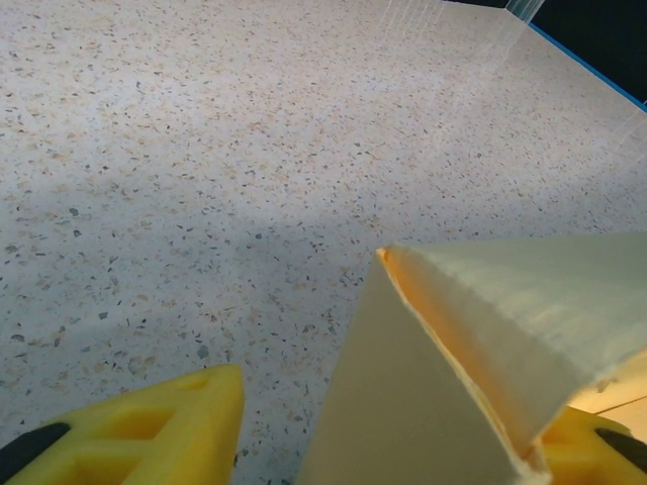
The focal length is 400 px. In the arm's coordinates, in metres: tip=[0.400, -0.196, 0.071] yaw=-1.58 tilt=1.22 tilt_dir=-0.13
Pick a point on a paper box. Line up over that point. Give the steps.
Paper box: pixel (475, 337)
Going straight down, the gripper lands at: (328, 386)
Error right in the picture ≈ 0.007 m
Error up in the picture ≈ -0.009 m (measured parallel to the ground, though from here the point appears above the landing spot)
Picture right, in the arm's axes = (cos(yaw), sin(yaw)) = (cos(-1.58), sin(-1.58)) = (-0.009, -1.000)
Picture up, in the arm's axes = (-sin(yaw), cos(yaw)) = (1.000, -0.009)
Move = error right × picture right + error up × picture up = 0.007 × (-0.009, -1.000) + (-0.009) × (1.000, -0.009) = (-0.009, -0.007) m
Target = tip + move = (0.400, -0.196) + (-0.009, -0.007) = (0.391, -0.203) m
Distance to move = √((-0.009)² + (-0.007)²) = 0.011 m
Lined up to begin with (within 0.02 m)? 0.011 < 0.02, so yes
